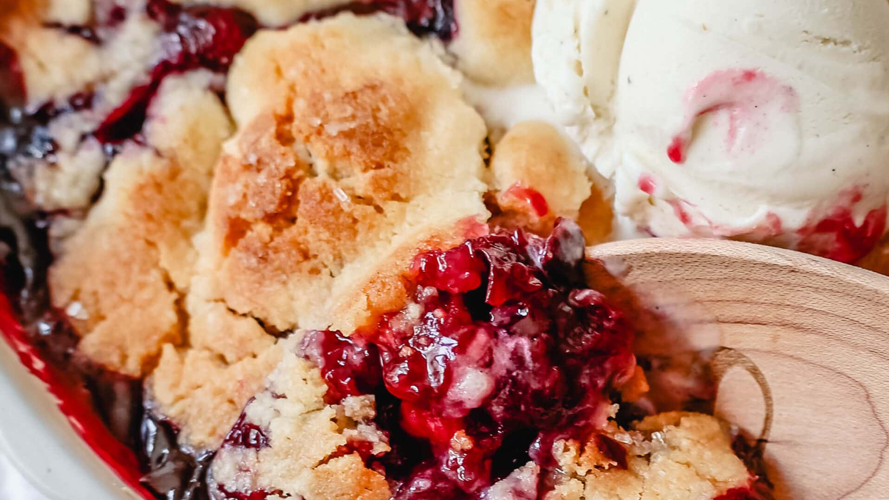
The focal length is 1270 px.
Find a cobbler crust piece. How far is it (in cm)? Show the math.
Location: (317, 200)
Opposite edges: (185, 432), (417, 40)
Size in pixels = √((417 - 185)² + (432 - 40)²) = 456 px
Physical size ≈ 7.2 cm
Distance from the camera = focal length × physical size / size in pixels = 1270 × 7.2 / 456 = 20.1 cm
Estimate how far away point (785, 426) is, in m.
0.199
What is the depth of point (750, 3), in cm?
18.4
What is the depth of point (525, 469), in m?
0.192
